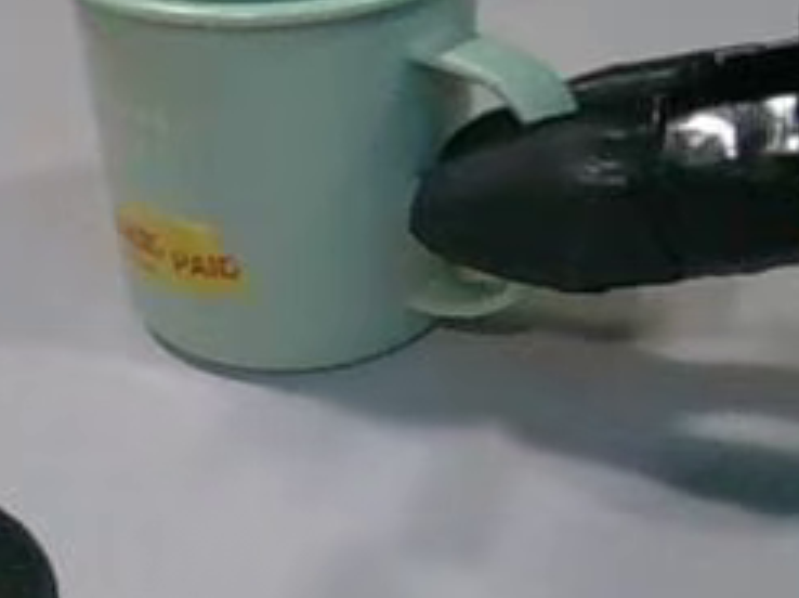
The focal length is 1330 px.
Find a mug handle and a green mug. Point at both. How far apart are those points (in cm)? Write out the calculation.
Mug handle: at (511, 73), depth ≈ 24.1 cm
Green mug: at (287, 53), depth ≈ 23.5 cm
Offset in the image plane ≈ 4.1 cm
Depth offset = 24.1 − 23.5 = 0.6 cm
Total distance = √(offset in the image plane² + depth offset²) = √(4.1² + 0.6²) = 4.1 cm
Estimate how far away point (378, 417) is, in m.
0.266
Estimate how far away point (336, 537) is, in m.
0.241
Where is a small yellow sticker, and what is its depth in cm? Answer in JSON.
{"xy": [180, 251], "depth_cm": 26.9}
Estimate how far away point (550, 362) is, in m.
0.276
